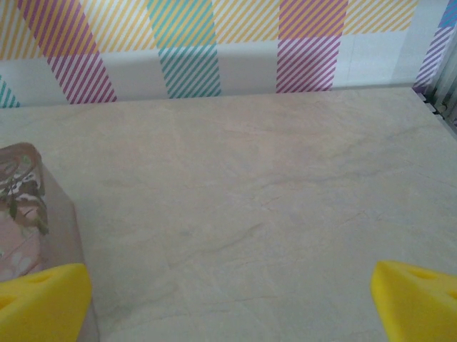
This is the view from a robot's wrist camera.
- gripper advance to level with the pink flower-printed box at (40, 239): 0.074 m
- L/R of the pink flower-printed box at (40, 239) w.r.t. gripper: left
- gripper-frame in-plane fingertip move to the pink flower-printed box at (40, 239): 0.122 m to the left, then 0.046 m down
